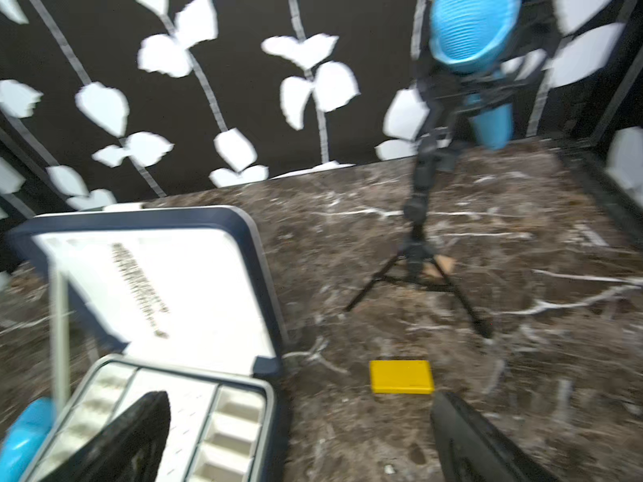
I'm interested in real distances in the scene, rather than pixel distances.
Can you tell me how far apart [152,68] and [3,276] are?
1.852 feet

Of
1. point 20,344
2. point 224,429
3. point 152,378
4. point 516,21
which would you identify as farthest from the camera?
point 20,344

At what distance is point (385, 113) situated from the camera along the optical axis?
548mm

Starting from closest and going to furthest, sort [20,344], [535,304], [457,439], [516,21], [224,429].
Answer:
[457,439] → [516,21] → [224,429] → [535,304] → [20,344]

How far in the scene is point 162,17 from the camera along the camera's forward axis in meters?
0.428

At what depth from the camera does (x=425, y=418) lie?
0.283m

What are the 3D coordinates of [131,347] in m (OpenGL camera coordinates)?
(-0.231, -0.121, -0.303)

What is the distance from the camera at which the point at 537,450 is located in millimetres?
258

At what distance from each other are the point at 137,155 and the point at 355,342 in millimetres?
620

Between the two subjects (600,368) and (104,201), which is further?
(104,201)

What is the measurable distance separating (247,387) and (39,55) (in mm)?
667

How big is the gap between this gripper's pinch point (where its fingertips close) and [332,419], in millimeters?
237

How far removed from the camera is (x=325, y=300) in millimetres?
387

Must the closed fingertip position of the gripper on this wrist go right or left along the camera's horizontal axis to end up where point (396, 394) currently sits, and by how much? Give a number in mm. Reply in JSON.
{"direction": "right", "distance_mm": 89}

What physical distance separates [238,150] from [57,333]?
45.1cm

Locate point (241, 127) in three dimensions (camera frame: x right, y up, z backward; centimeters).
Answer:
(-17.2, 22.3, -56.0)

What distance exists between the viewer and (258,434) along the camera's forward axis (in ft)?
0.763

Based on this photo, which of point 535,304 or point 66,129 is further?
point 66,129

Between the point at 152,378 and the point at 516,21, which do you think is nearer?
the point at 516,21

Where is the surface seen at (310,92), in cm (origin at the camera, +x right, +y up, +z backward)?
(-2.4, 26.1, -51.7)

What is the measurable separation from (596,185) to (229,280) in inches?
22.74

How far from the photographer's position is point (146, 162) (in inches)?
24.10

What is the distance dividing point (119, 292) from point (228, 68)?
0.415 m

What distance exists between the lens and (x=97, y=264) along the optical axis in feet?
0.757

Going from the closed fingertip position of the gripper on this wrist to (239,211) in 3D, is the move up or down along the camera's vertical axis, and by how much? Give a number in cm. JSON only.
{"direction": "up", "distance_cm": 7.4}

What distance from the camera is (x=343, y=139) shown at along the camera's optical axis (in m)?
0.584

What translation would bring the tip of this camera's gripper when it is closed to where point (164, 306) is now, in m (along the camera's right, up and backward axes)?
(-0.152, -0.009, -0.165)
